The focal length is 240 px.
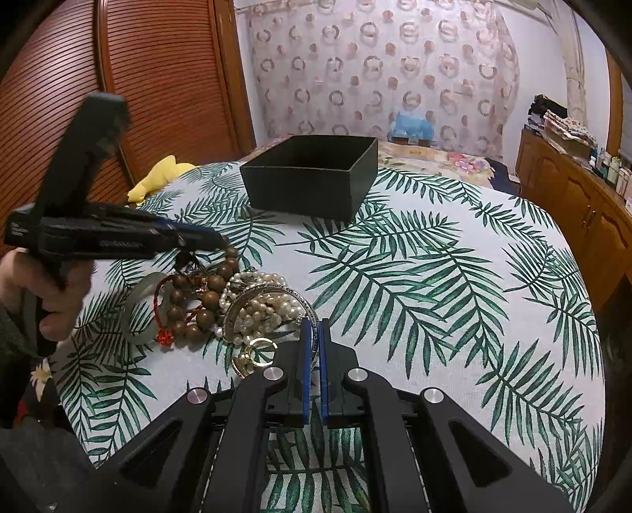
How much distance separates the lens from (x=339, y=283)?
18.8 centimetres

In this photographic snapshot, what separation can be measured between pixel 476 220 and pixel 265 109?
2.40m

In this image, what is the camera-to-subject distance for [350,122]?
1.84 meters

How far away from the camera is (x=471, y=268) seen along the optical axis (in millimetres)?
180

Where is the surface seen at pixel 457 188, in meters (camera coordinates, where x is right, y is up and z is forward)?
(0.194, 0.106, 0.279)

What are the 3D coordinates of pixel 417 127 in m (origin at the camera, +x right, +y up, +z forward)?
(0.832, 1.125, 1.613)

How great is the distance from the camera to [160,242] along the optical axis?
13.1 cm

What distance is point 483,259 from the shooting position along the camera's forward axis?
18.5 centimetres

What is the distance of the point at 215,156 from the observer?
3.888 ft

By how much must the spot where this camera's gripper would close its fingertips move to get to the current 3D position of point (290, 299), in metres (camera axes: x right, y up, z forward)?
(-0.017, 0.014, 0.033)

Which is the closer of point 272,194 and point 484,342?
point 484,342

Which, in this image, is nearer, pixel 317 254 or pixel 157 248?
pixel 157 248

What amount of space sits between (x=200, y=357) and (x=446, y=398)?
15.6cm

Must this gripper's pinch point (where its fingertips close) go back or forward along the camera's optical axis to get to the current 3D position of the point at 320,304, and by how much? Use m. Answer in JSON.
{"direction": "forward", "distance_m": 0.046}

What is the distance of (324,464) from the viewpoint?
3.83 inches

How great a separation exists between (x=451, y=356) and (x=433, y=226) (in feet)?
0.46

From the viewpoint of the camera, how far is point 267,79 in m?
1.75

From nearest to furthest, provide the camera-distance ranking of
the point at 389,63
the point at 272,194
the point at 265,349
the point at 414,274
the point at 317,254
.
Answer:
the point at 265,349
the point at 414,274
the point at 317,254
the point at 272,194
the point at 389,63

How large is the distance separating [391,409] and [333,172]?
0.637ft

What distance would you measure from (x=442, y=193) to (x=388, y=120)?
1.90m

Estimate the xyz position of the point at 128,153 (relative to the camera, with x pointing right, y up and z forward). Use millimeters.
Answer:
(-759, 458, 690)

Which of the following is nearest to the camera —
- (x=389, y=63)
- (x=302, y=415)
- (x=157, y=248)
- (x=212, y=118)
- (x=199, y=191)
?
(x=302, y=415)

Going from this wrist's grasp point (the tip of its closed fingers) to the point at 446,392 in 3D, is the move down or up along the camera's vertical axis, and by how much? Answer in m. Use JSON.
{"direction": "down", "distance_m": 0.039}

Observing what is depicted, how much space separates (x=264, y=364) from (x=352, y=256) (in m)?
0.12

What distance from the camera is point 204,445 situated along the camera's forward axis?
5.2 cm

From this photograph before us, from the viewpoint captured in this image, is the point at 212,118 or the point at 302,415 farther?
the point at 212,118

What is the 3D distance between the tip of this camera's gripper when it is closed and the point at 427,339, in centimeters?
7.5
